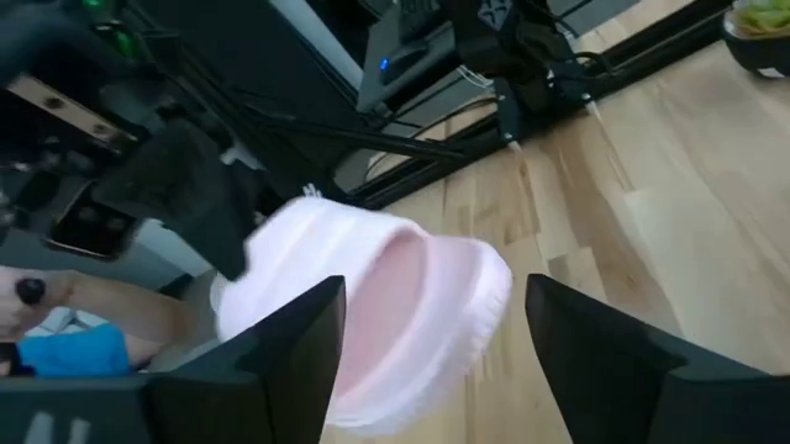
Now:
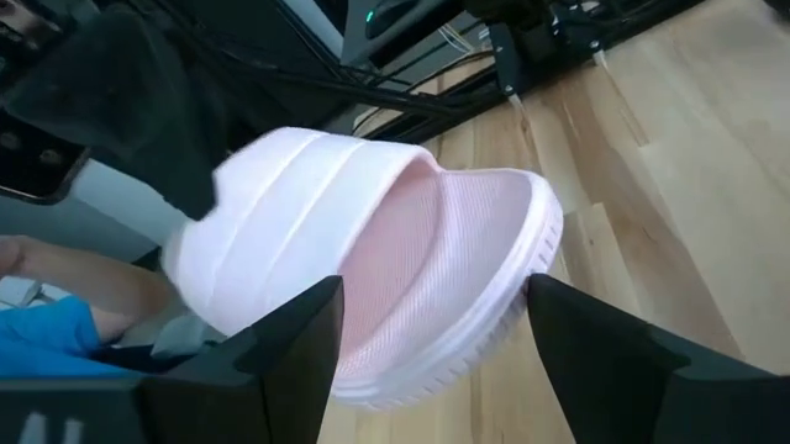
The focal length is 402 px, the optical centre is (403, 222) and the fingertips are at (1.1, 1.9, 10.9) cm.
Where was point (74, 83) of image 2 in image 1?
[145, 178]
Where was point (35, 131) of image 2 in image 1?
[109, 210]
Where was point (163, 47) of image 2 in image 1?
[209, 146]
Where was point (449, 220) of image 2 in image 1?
[431, 275]
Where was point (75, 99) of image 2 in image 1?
[144, 189]
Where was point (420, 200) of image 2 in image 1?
[408, 260]
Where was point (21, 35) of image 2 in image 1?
[107, 143]
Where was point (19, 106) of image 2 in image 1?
[104, 195]
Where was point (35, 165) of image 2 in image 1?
[104, 231]
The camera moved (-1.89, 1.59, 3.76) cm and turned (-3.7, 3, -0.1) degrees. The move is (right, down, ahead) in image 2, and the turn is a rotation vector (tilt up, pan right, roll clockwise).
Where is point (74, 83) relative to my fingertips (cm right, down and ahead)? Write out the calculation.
In image 1: (145, 178)
Lens distortion: small
Corrected for the turn = (145, 178) rotated by (3.7, -3, 0.1) degrees = (112, 149)
Parallax in y = 149 - 83 = 66 px
Pixels from centre = 149 - 222 = -73 px
Depth = (focal length * move down - pixels from centre * move ahead) / parallax = (402 * 1.59 - (-73) * 3.76) / 66 = (639.18 - (-274.48)) / 66 = 913.66 / 66 = 13.8 cm
Right of the camera ~ -11.5 cm
Down from the camera ~ -4.8 cm
From the fingertips = (right, down, depth) - fingertips = (-11.5, -4.8, 13.8) - (1.1, 1.9, 10.9) = (-12.6, -6.7, 2.9) cm
Between the fingers? no
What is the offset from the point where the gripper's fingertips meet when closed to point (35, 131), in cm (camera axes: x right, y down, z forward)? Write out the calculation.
In image 1: (109, 210)
Lens distortion: small
Corrected for the turn = (109, 210) rotated by (3.7, -3, 0.1) degrees = (74, 182)
Parallax in y = 182 - 131 = 51 px
Pixels from centre = 182 - 222 = -40 px
Depth = (focal length * move down - pixels from centre * move ahead) / parallax = (402 * 1.59 - (-40) * 3.76) / 51 = (639.18 - (-150.4)) / 51 = 789.58 / 51 = 15.5 cm
Right of the camera ~ -14.4 cm
Down from the camera ~ -3.6 cm
From the fingertips = (right, down, depth) - fingertips = (-14.4, -3.6, 15.5) - (1.1, 1.9, 10.9) = (-15.5, -5.5, 4.6) cm
Between the fingers? no
